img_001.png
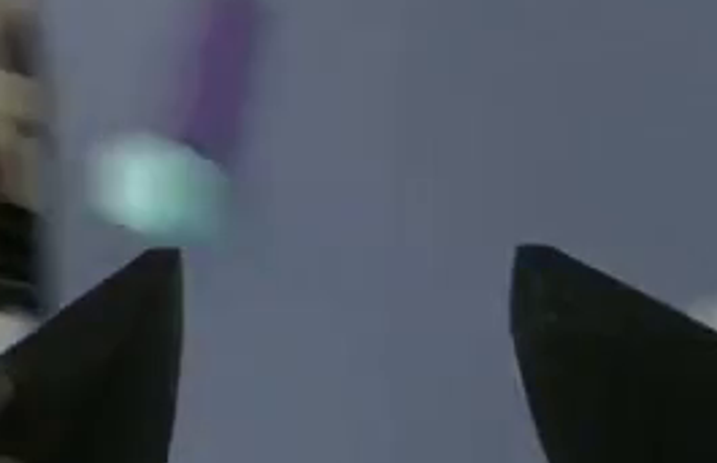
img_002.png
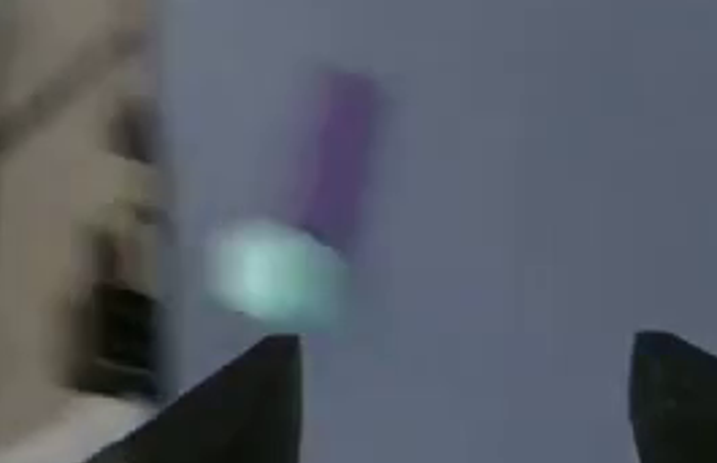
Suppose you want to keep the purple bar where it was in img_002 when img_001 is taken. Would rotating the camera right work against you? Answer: yes
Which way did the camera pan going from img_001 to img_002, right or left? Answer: left
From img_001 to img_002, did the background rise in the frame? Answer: no
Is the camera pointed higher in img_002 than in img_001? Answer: yes
